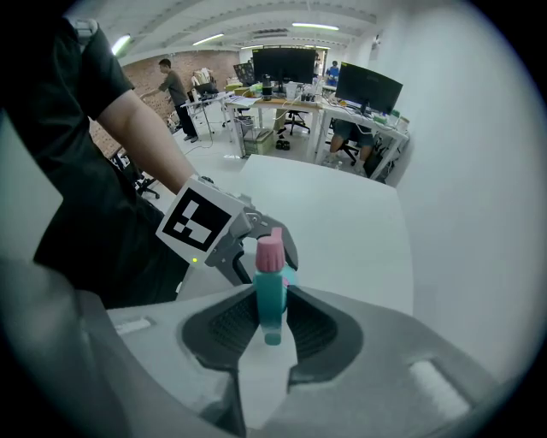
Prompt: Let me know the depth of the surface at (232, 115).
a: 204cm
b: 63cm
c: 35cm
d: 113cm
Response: d

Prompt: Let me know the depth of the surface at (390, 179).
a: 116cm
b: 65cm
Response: a

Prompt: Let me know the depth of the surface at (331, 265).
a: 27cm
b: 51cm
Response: a

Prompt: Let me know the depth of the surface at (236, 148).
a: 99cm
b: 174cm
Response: b

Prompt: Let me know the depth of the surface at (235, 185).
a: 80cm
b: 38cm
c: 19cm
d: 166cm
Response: b

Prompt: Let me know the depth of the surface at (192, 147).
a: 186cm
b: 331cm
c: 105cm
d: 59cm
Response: a

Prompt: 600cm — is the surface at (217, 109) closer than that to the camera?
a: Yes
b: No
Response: a

